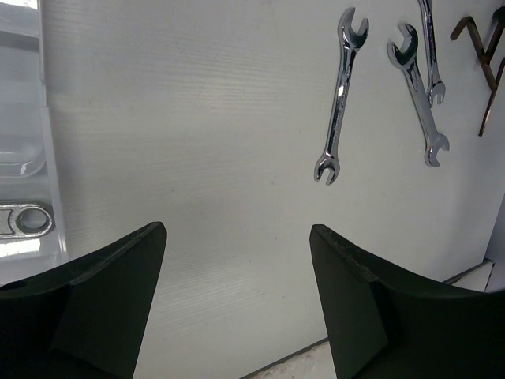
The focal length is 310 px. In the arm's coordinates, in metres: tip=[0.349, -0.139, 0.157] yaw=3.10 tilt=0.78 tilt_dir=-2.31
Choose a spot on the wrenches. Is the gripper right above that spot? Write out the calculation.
Wrenches: at (340, 94)
Spot straight below the gripper: (157, 172)
Gap right in the image ≈ 0.199 m
Gap up in the image ≈ 0.063 m
Image right, in the arm's axes = (cos(yaw), sin(yaw)) = (cos(3.10), sin(3.10)) = (-0.999, 0.042)
Image up, in the arm's axes = (-sin(yaw), cos(yaw)) = (-0.042, -0.999)
Move = gap right * image right + gap up * image up = 0.199 * (-0.999, 0.042) + 0.063 * (-0.042, -0.999) = (-0.201, -0.055) m
Goal = tip + move = (0.349, -0.139) + (-0.201, -0.055) = (0.148, -0.194) m
Length of the move = sqrt((-0.201)^2 + (-0.055)^2) = 0.208 m
Lined up (within 0.02 m)? 0.208 >= 0.02, so no
